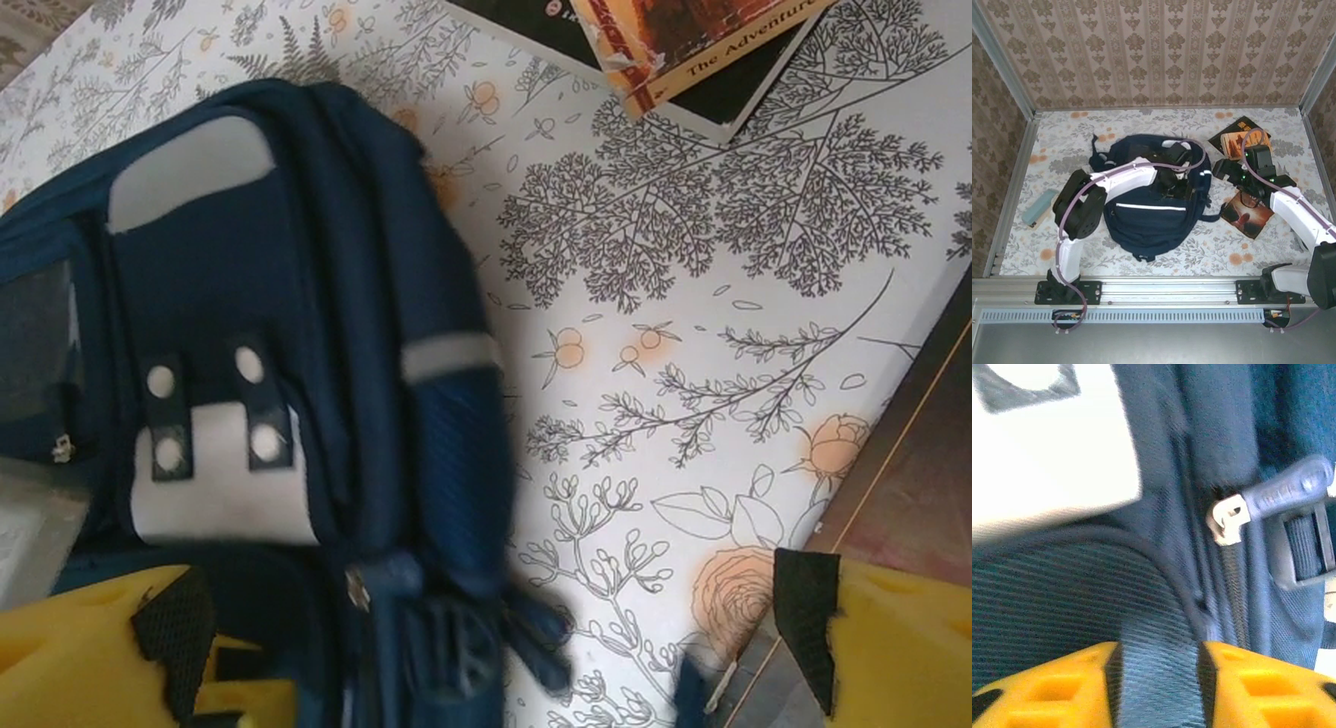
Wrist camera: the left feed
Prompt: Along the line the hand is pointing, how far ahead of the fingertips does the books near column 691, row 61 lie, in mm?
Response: 133

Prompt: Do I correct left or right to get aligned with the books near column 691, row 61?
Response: right

